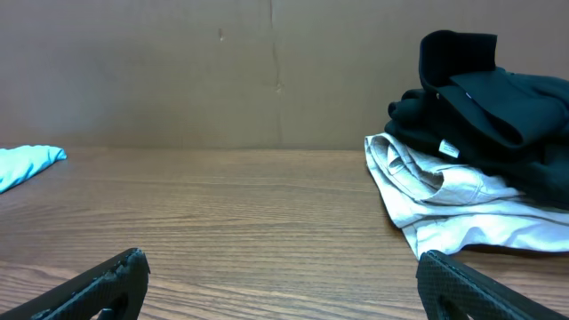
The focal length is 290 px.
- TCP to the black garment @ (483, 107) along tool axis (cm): 24
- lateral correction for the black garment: right
